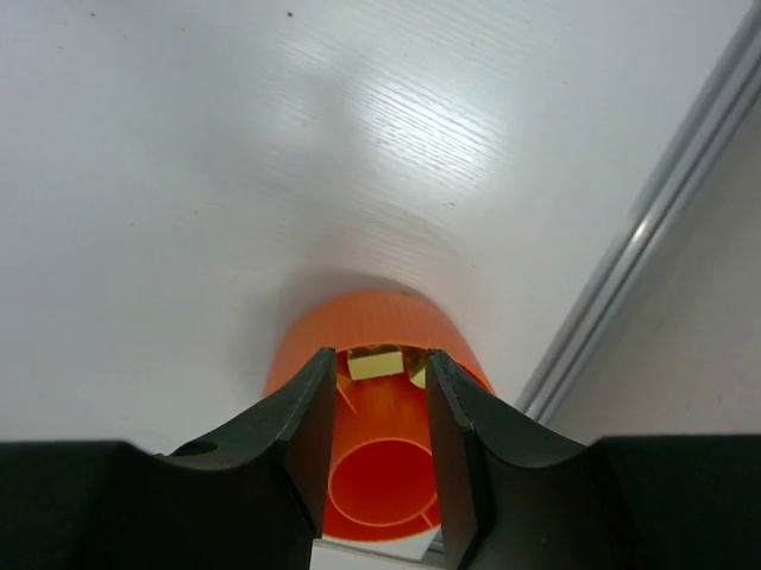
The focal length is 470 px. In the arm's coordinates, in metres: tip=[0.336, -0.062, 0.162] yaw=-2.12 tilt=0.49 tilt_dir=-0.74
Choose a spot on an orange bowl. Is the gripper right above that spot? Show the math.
Orange bowl: at (358, 318)
Where the gripper would land: (356, 225)
Gap right in the image ≈ -0.003 m
Gap up in the image ≈ -0.038 m
Image right, in the arm's axes = (cos(yaw), sin(yaw)) = (cos(-2.12), sin(-2.12)) = (-0.522, -0.853)
Image up, in the arm's axes = (-sin(yaw), cos(yaw)) = (0.853, -0.522)
Move = gap right × image right + gap up × image up = -0.003 × (-0.522, -0.853) + (-0.038) × (0.853, -0.522) = (-0.031, 0.022) m
Goal = tip + move = (0.336, -0.062) + (-0.031, 0.022) = (0.305, -0.040) m
Length of the move = √((-0.031)² + 0.022²) = 0.038 m
Lined up (within 0.02 m)? 0.038 ≥ 0.02, so no
